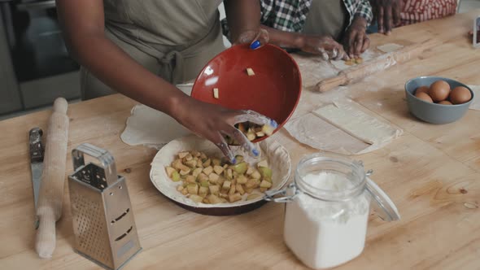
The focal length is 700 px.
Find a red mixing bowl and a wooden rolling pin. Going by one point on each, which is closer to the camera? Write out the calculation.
Red mixing bowl: pixel (255, 88), depth ≈ 164.5 cm
Wooden rolling pin: pixel (53, 179), depth ≈ 143.3 cm
Depths: 143.3 < 164.5
Closer: wooden rolling pin
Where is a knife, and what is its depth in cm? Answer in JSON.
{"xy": [36, 163], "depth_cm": 150.7}
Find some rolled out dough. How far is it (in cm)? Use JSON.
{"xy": [342, 129], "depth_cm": 167.6}
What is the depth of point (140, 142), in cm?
160.3
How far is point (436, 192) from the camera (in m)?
1.452
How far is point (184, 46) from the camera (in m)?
1.974
